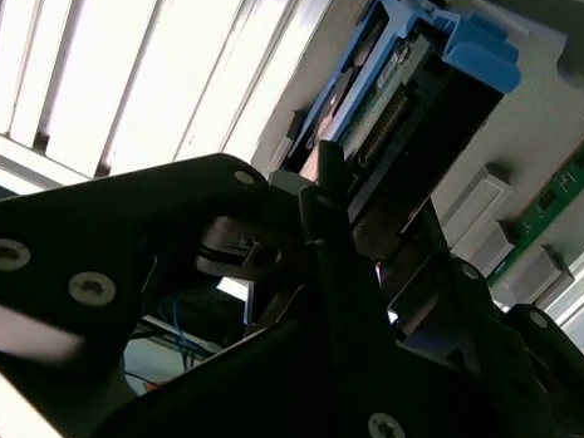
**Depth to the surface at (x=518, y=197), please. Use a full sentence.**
The surface at (x=518, y=197) sits 285 mm from the camera.

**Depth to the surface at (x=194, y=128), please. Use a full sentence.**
The surface at (x=194, y=128) sits 300 mm from the camera.

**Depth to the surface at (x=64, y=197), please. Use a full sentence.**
The surface at (x=64, y=197) sits 88 mm from the camera.

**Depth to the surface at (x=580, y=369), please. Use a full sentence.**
The surface at (x=580, y=369) sits 104 mm from the camera.

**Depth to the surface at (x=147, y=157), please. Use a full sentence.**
The surface at (x=147, y=157) sits 313 mm from the camera.

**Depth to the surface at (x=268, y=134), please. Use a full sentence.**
The surface at (x=268, y=134) sits 292 mm from the camera.

